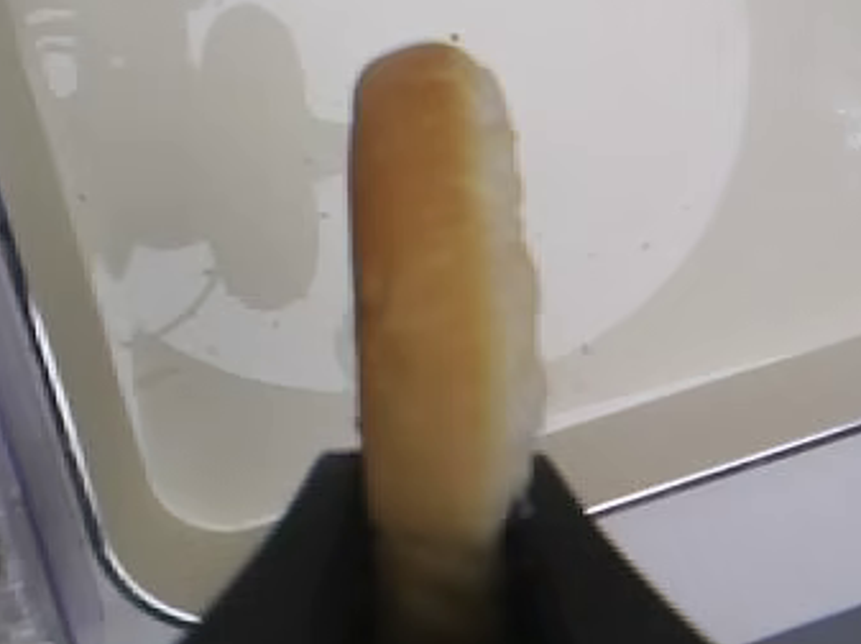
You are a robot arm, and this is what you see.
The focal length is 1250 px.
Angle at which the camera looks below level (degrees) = 70
